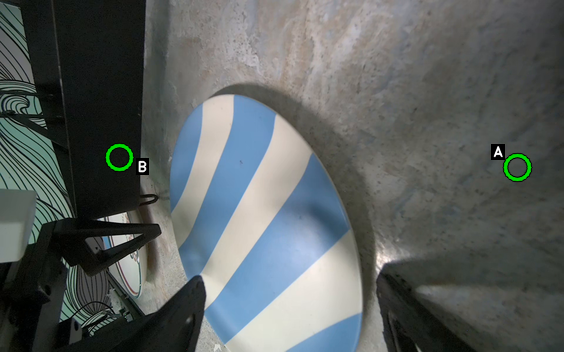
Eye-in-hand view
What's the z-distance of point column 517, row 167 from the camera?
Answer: 0.064 m
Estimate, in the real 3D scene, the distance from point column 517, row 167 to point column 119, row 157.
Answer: 0.269 m
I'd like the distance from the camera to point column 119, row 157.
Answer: 0.190 m
